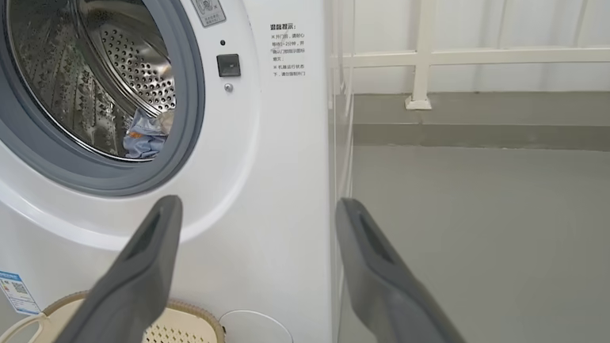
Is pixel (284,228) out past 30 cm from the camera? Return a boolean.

true

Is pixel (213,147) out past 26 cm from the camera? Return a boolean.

true

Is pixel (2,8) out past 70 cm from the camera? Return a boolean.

false

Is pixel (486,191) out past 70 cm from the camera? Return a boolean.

true

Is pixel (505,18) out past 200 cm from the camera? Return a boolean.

false

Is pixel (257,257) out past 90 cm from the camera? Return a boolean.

false

